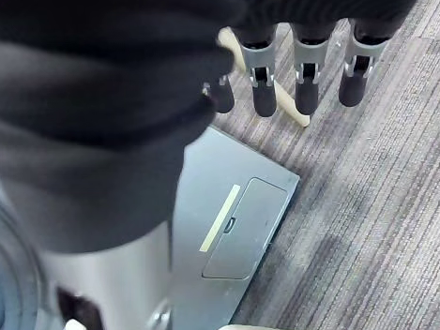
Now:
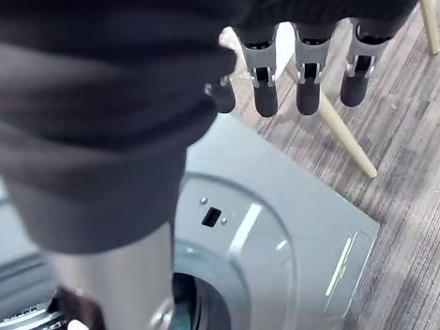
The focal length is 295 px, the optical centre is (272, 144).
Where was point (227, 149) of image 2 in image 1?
out of view
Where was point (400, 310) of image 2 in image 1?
[312, 276]
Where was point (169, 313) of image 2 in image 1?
on the gripper
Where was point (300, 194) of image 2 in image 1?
hidden
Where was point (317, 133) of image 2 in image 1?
hidden
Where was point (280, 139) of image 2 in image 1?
hidden
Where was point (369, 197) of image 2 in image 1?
[299, 148]
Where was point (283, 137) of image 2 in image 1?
hidden
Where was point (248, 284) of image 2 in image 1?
hidden
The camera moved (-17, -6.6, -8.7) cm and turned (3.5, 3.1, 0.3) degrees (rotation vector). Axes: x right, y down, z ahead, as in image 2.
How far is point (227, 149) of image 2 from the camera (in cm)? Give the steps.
In image 1: out of view, so can't triangulate
Estimated depth: about 25.2 cm
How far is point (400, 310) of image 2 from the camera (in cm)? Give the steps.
In image 1: (312, 276)
Lens distortion: small
Corrected for the turn = (312, 276) rotated by (-3.5, -3.1, -0.3) degrees = (298, 297)
Parallax in x = 298 - 400 = -102 px
Pixels from centre = 298 - 272 = 26 px
Depth = (focal length * move right - pixels from centre * move ahead) / parallax = (295 * (-17) - 26 * (-8.7)) / (-102) = (-5015 - (-226.2)) / (-102) = -4788.8 / (-102) = 46.9 cm
